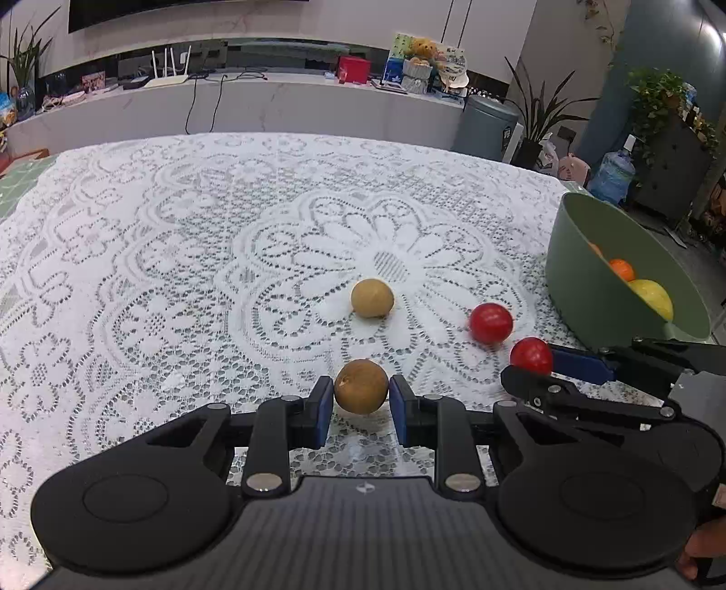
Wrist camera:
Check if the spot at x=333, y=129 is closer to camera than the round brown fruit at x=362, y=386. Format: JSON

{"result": false}

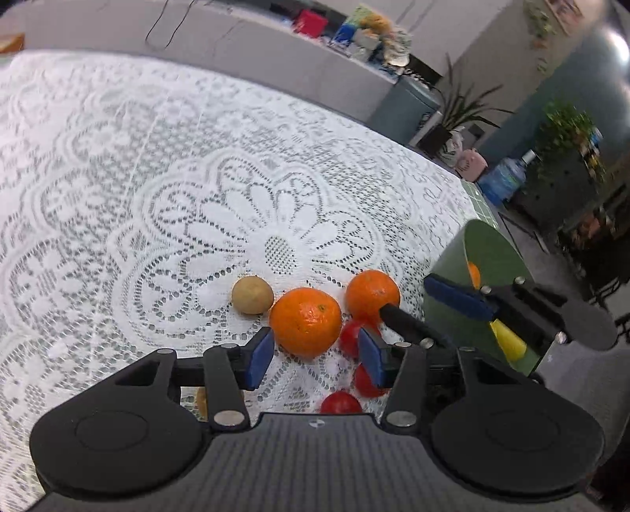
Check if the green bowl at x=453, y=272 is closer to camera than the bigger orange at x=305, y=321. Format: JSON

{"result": false}

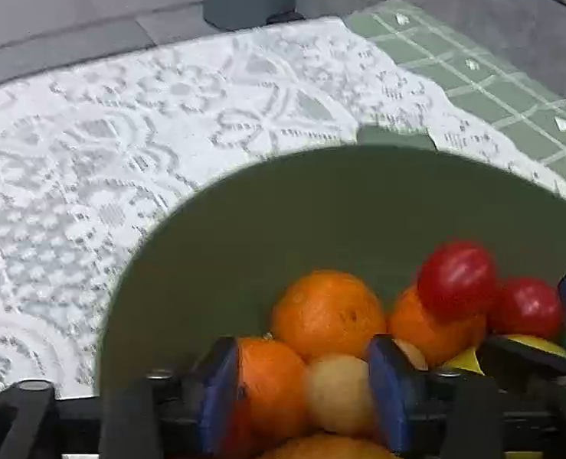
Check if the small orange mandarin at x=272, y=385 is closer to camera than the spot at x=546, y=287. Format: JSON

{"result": true}

